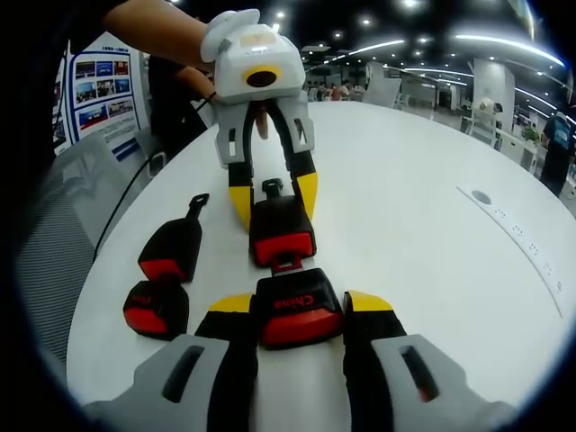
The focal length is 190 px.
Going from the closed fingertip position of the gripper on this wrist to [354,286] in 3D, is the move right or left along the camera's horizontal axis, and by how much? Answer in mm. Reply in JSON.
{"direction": "right", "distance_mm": 41}

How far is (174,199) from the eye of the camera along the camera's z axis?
272 mm

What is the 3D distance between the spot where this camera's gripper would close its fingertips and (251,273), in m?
0.047

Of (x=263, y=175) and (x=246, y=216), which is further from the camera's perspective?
(x=263, y=175)

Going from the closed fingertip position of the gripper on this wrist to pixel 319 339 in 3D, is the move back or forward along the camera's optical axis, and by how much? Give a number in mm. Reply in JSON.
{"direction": "back", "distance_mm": 31}

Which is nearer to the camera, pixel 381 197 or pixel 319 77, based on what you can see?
pixel 381 197

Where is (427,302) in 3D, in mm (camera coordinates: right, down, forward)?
(99, 67, 105)

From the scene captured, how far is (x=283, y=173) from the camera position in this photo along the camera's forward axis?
29.8 cm

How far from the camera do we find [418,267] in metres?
0.132

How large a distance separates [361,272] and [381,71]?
669.8 cm

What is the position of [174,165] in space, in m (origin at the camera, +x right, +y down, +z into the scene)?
(-0.329, -0.131, 0.437)

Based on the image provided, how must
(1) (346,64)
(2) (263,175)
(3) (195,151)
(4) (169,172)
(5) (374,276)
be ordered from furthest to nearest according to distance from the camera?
(1) (346,64) > (3) (195,151) > (4) (169,172) > (2) (263,175) > (5) (374,276)

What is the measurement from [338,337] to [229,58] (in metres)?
0.207

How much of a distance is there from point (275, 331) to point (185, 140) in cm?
117.5

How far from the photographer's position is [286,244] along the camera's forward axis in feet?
0.466

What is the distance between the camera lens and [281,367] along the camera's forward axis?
0.086 metres

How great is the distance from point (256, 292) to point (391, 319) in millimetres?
80

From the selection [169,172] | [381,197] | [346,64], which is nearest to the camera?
[381,197]

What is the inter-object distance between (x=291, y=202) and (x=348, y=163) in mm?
185

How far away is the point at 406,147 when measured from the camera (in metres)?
0.377

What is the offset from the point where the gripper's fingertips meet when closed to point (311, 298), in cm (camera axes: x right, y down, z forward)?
(0.6, -1.2, -2.3)

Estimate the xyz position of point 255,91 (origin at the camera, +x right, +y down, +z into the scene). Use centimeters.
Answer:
(-3.1, -9.7, 12.8)

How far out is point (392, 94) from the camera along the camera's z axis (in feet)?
3.457

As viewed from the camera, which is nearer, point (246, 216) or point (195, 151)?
point (246, 216)

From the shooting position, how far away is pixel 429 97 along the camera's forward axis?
12.438ft

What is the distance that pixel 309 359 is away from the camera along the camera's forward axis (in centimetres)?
8.9

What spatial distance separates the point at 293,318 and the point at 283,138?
0.159m
